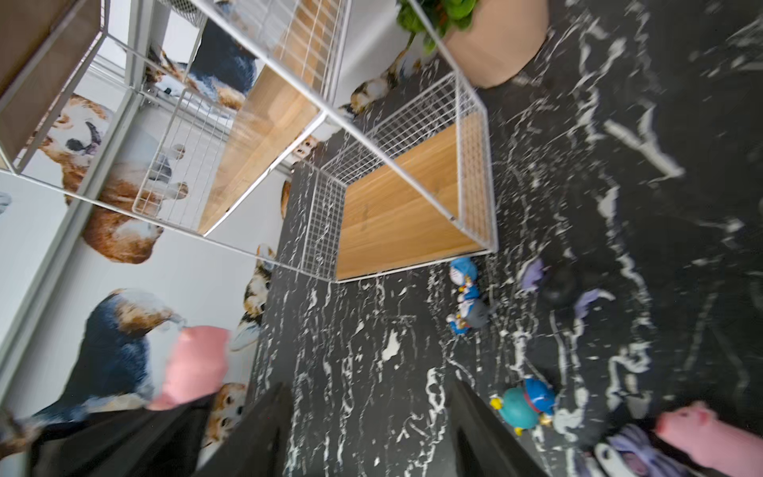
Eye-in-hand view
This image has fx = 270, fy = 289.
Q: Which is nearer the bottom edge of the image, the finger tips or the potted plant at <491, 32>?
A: the finger tips
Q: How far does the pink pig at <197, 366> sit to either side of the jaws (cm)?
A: left 9
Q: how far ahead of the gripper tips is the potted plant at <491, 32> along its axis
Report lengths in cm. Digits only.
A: 30
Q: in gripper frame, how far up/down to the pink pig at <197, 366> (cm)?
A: down 3
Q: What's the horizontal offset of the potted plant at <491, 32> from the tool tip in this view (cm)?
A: right 13
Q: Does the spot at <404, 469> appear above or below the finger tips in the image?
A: below
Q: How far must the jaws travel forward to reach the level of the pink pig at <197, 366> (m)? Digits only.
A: 0.03
